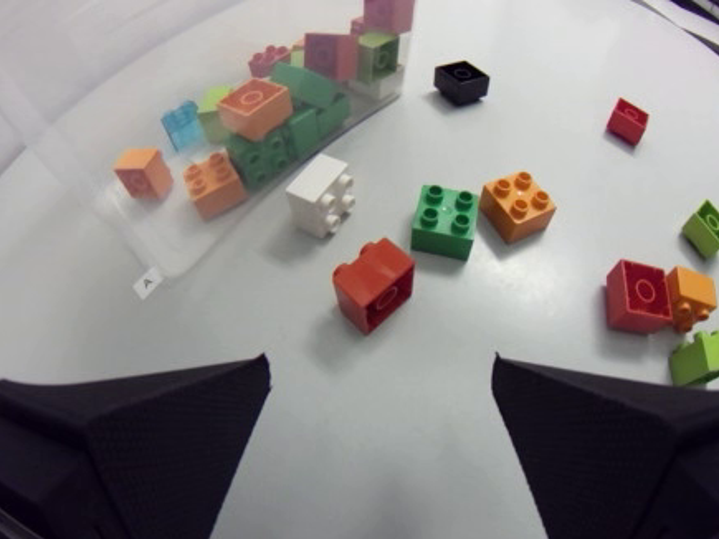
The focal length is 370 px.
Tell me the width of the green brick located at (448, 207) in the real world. 1.2 in
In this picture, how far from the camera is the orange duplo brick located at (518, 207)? 7.6 in
